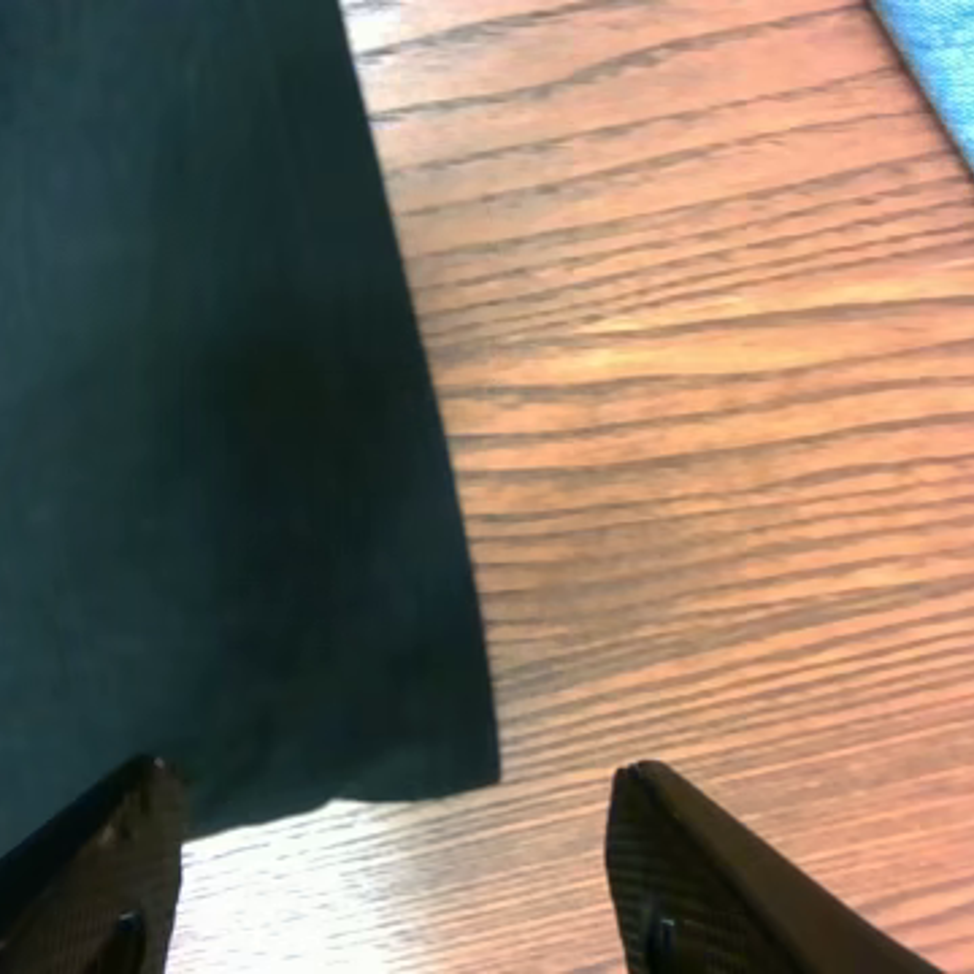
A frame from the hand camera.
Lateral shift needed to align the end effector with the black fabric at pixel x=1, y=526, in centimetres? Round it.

8 centimetres to the left

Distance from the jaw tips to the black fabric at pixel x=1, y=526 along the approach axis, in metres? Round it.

0.08 metres

